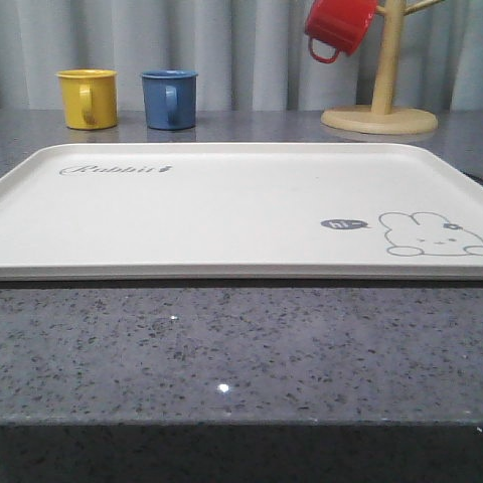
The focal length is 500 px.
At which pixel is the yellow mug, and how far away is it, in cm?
(89, 96), 60.5 cm
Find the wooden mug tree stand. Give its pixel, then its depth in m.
(382, 118), 0.663 m
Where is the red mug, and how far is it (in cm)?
(344, 24), 60.5 cm
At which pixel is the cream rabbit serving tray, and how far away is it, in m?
(471, 228), 0.343 m
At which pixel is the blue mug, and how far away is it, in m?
(170, 95), 0.605 m
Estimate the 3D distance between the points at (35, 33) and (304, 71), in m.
0.41
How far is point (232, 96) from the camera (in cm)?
82.1
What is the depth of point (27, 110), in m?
0.83
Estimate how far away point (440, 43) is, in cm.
78.5
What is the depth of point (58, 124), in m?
0.78
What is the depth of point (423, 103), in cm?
81.4
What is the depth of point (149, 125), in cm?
63.9
